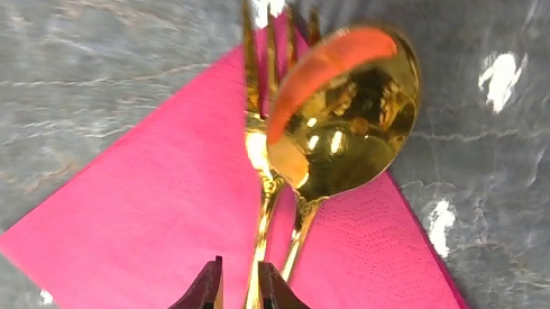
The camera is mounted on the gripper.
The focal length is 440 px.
In this picture, the pink paper napkin near (117, 244) is left of the gripper or right?
Left.
